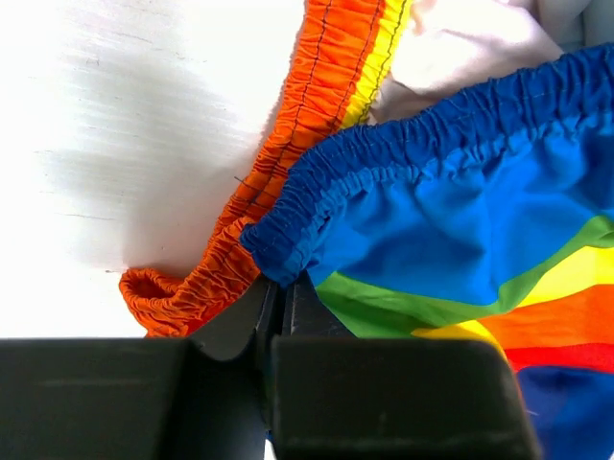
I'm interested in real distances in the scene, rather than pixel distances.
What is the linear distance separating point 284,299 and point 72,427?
80 millimetres

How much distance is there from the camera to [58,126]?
114 mm

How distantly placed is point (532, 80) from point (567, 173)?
4.1cm

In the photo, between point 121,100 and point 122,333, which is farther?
point 122,333

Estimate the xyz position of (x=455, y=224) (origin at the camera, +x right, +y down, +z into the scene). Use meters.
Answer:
(0.059, -0.003, 0.142)

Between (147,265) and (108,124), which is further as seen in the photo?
(147,265)

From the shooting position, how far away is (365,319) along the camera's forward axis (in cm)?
17.4

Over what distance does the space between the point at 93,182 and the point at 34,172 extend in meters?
0.02

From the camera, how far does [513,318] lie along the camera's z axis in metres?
0.23

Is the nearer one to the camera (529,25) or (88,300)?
(529,25)

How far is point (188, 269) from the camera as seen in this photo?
16.7 cm

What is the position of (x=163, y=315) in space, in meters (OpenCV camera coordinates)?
(-0.054, 0.034, 0.151)

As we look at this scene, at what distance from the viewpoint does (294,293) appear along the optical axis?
0.11 metres

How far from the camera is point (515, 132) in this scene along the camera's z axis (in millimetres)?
120

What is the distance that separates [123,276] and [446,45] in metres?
0.15

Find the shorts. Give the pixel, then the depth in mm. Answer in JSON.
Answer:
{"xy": [460, 211], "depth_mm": 138}

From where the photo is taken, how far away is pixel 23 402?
31 millimetres

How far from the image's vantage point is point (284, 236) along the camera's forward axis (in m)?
0.12
